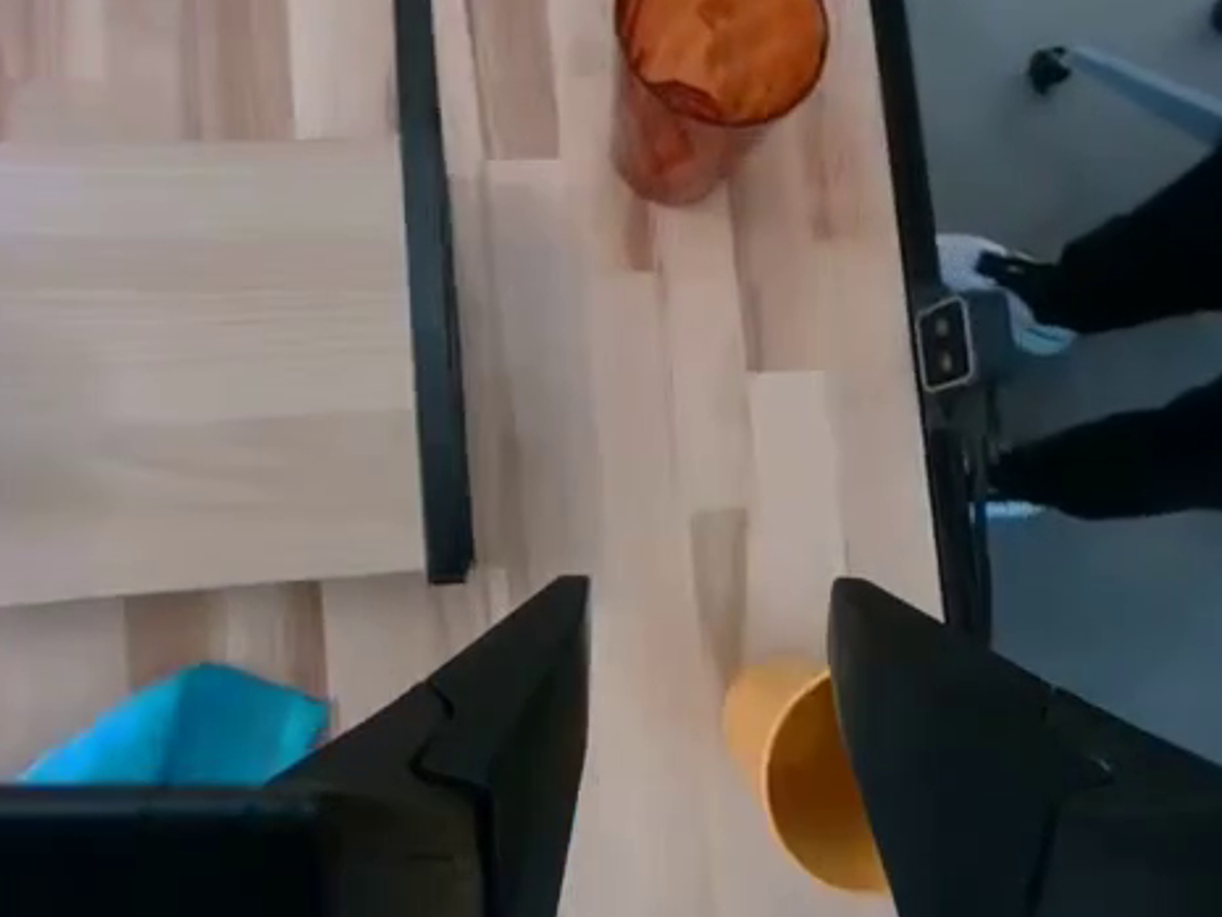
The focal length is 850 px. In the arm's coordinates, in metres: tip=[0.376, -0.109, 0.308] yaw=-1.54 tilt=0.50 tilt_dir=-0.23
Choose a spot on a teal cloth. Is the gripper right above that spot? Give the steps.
Teal cloth: pixel (216, 726)
Where the gripper would land: (579, 593)
Error right in the picture: about -0.164 m
Error up in the picture: about -0.059 m
Picture right, in the arm's axes = (cos(yaw), sin(yaw)) = (cos(-1.54), sin(-1.54)) = (0.031, -1.000)
Picture up, in the arm's axes = (-sin(yaw), cos(yaw)) = (1.000, 0.031)
Move = error right * picture right + error up * picture up = -0.164 * (0.031, -1.000) + (-0.059) * (1.000, 0.031) = (-0.064, 0.162) m
Goal = tip + move = (0.376, -0.109) + (-0.064, 0.162) = (0.312, 0.053) m
Distance to move = sqrt((-0.064)^2 + 0.162^2) = 0.174 m
Lined up (within 0.02 m)? 0.174 >= 0.02, so no
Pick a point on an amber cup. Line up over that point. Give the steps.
Amber cup: pixel (721, 48)
Where the gripper would land: (579, 593)
Error right in the picture: about 0.064 m
Error up in the picture: about 0.267 m
Picture right, in the arm's axes = (cos(yaw), sin(yaw)) = (cos(-1.54), sin(-1.54)) = (0.031, -1.000)
Picture up, in the arm's axes = (-sin(yaw), cos(yaw)) = (1.000, 0.031)
Move = error right * picture right + error up * picture up = 0.064 * (0.031, -1.000) + 0.267 * (1.000, 0.031) = (0.269, -0.056) m
Goal = tip + move = (0.376, -0.109) + (0.269, -0.056) = (0.645, -0.165) m
Distance to move = sqrt(0.269^2 + (-0.056)^2) = 0.275 m
Lined up already (within 0.02 m)? 0.275 >= 0.02, so no
